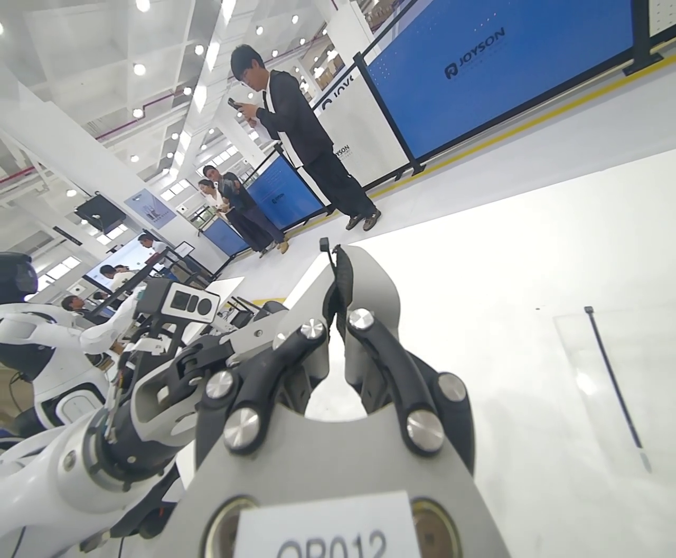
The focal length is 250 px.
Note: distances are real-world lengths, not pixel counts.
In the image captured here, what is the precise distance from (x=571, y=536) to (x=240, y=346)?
9.46 inches

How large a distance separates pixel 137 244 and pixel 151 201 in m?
0.828

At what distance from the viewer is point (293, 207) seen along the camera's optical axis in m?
3.584

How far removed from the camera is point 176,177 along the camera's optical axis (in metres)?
5.141

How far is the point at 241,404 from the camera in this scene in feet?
0.199

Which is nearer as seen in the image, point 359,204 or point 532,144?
point 532,144

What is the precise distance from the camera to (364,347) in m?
0.079

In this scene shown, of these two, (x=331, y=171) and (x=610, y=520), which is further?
(x=331, y=171)

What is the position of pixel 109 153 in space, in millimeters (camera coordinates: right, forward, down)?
(-3869, 3851, -1899)

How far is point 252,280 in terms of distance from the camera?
3.458 metres

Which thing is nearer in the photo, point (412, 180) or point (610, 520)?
point (610, 520)

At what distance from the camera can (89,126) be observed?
12.966 ft

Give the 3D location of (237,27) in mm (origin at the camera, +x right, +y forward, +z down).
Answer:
(-1685, 3736, -3835)

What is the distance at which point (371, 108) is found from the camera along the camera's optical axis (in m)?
2.185

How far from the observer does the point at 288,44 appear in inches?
173.00

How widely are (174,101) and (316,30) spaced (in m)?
2.886

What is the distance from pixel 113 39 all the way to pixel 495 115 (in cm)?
537.4
